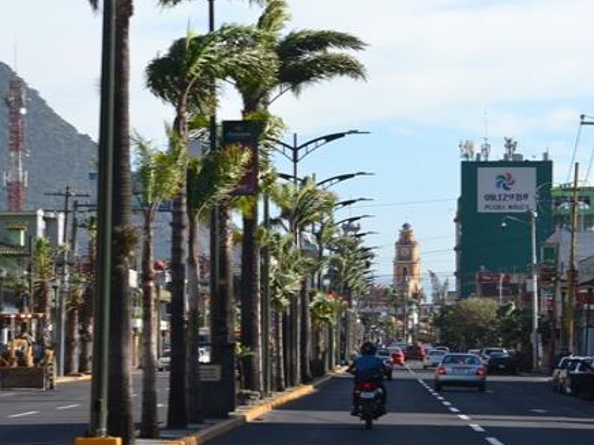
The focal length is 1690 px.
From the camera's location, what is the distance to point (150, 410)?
26.2 metres

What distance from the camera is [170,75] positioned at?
89.5 feet

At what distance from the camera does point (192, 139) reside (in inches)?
1384

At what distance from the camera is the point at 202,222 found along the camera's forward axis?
33.4 meters

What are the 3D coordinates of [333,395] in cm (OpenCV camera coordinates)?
(122, 586, 5739)

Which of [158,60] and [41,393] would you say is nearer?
[158,60]

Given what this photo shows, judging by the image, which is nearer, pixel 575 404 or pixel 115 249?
pixel 115 249

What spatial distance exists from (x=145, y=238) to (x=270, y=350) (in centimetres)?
2953

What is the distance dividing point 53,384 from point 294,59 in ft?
89.5

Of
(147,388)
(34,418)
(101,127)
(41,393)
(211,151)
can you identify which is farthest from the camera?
(41,393)

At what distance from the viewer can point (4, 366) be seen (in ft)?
235

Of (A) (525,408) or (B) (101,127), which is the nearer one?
(B) (101,127)

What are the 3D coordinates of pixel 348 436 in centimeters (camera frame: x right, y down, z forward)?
(93, 388, 3081)

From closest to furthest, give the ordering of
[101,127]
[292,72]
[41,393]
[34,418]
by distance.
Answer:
[101,127] → [34,418] → [292,72] → [41,393]

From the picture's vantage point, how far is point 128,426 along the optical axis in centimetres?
2361

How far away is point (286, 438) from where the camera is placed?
97.3ft

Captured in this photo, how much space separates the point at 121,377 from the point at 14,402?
28.1m

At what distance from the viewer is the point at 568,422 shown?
127 feet

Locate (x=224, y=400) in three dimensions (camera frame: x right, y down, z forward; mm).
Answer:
(-1483, 3630, 34513)

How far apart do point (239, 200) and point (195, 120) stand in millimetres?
7114

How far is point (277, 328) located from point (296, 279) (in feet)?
21.1

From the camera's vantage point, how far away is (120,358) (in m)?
23.5

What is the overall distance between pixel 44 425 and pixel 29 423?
0.78 meters
